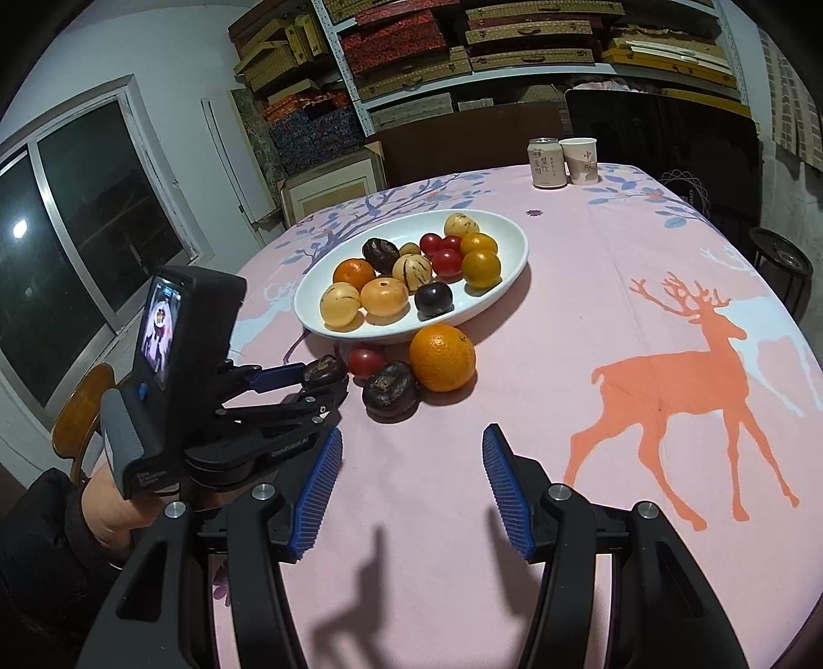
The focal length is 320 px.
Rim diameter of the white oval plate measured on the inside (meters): 0.25
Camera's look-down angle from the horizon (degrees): 38
